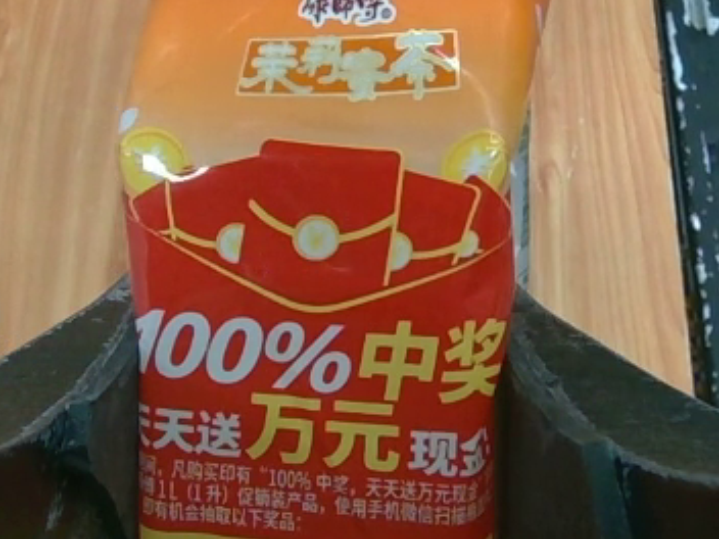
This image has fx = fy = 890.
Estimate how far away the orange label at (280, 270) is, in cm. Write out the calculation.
Physical size ≈ 4.0 cm
Edge pixels: (132, 269), (514, 273)
Size in the image = √((514 - 132)² + (273 - 269)²) = 382 px
Depth = focal length × physical size / size in the image = 890 × 4.0 / 382 = 9.3 cm
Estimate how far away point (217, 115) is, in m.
0.093
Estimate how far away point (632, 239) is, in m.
0.404
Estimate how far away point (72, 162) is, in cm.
46.3
